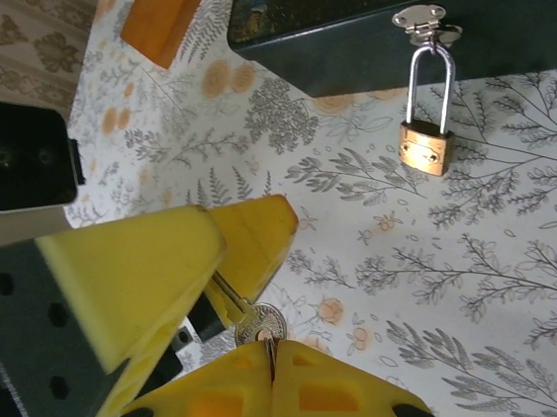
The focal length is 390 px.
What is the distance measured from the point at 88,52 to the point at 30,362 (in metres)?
0.646

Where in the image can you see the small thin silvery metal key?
[259, 326]

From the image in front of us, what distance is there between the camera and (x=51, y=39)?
0.647m

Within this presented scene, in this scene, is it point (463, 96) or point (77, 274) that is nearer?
point (77, 274)

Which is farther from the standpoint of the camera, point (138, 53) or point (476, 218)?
point (138, 53)

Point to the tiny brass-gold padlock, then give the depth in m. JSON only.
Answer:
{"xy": [422, 144], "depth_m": 0.218}

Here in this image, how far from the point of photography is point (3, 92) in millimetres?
609

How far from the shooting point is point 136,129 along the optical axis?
0.471m

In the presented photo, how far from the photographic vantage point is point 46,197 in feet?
0.510

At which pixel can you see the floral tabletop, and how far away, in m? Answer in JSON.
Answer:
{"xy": [502, 275], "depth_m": 0.203}

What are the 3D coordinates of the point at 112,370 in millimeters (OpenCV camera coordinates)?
(-35, 34, 79)

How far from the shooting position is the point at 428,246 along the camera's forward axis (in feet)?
0.751

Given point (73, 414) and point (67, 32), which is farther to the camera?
point (67, 32)

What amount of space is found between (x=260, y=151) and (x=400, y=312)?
171 millimetres

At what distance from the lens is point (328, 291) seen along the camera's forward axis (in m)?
0.266

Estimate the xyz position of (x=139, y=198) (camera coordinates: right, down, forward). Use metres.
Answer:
(-0.162, -0.012, 0.443)

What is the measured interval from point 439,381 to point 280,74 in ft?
0.700

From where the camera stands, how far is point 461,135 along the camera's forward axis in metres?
0.227

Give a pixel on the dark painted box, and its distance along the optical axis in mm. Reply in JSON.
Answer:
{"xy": [343, 38], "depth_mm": 203}

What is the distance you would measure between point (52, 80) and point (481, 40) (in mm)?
695

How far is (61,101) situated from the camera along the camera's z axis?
2.210 feet
